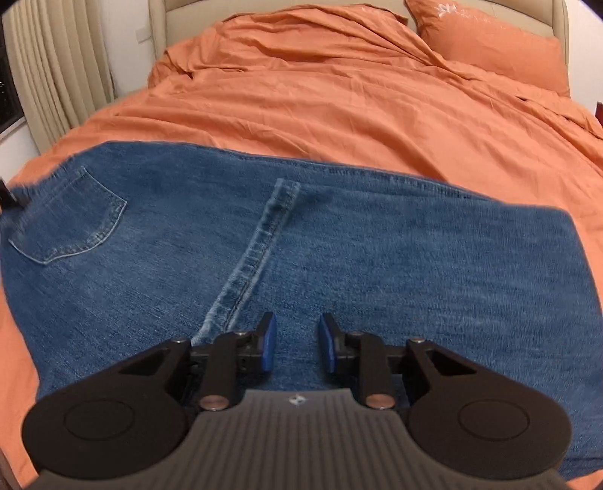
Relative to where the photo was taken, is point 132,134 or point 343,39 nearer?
point 132,134

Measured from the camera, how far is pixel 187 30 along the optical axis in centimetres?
89.1

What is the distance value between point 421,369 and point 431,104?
17.07 inches

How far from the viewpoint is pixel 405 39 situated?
0.574 meters

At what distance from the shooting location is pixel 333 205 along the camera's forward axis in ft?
0.705

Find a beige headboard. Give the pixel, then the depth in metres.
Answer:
(181, 27), 0.883 metres

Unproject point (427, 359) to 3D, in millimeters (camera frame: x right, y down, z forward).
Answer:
(39, 32, 74)

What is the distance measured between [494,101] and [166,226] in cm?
59.7

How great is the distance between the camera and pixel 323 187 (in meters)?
0.224

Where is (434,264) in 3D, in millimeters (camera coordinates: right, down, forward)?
(88, 7, 169)

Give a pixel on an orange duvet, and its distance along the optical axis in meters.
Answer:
[319,98], 0.373 meters

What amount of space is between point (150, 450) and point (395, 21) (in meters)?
0.944

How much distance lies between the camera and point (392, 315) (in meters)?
0.150

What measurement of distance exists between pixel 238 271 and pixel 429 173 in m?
0.194

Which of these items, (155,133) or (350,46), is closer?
(155,133)

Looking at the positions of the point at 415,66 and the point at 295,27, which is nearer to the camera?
the point at 415,66

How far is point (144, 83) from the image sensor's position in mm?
1236

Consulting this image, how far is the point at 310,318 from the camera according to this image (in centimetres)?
15.2

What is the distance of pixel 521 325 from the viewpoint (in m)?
0.130
